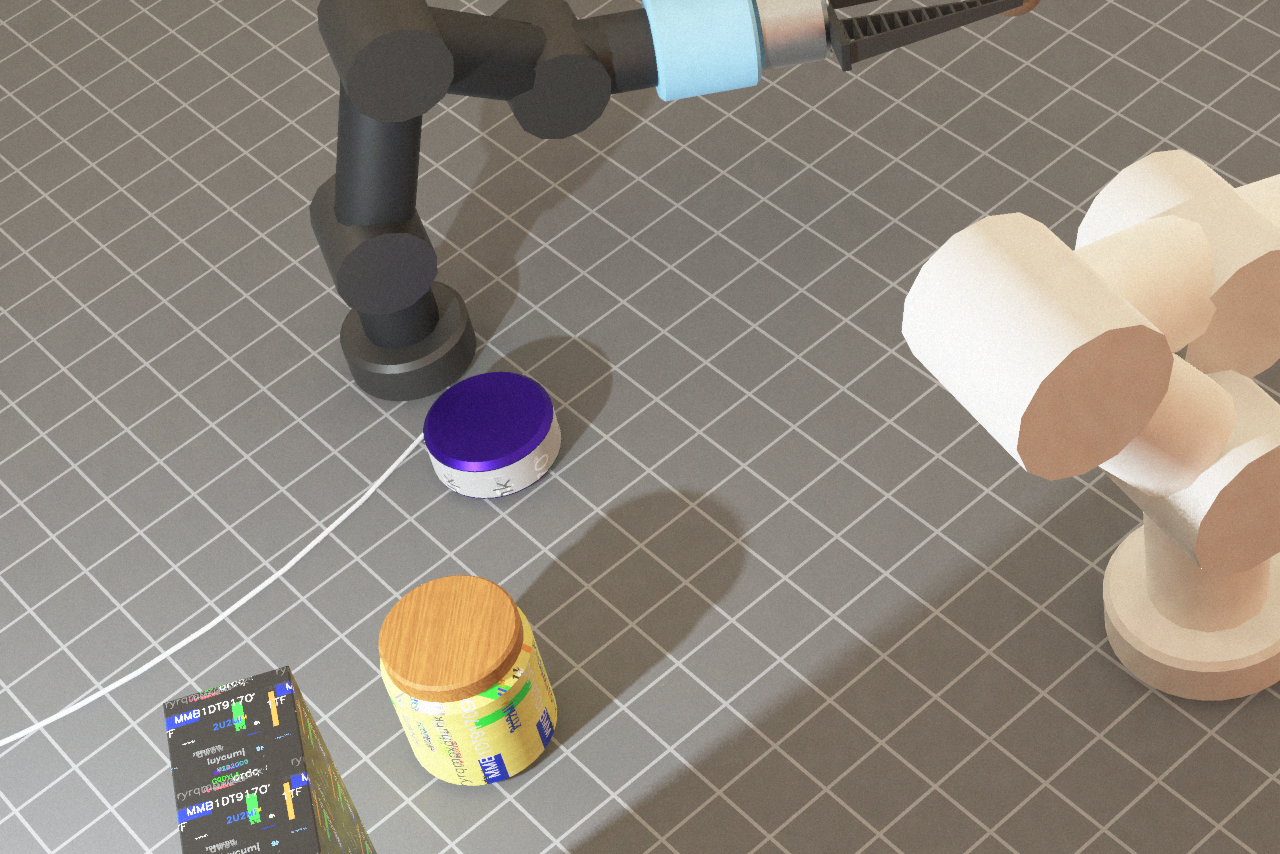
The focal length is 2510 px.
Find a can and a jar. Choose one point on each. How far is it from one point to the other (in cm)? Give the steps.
Can: pixel (492, 435), depth ~ 158.7 cm
Jar: pixel (467, 680), depth ~ 138.2 cm
Offset across the image ~ 13.4 cm
Depth offset = 158.7 - 138.2 = 20.5 cm
Total distance = sqrt(offset across the image**2 + depth offset**2) = sqrt(13.4**2 + 20.5**2) = 24.5 cm
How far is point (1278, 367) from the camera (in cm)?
155.5
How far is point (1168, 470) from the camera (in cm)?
126.3
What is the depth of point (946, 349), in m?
1.19
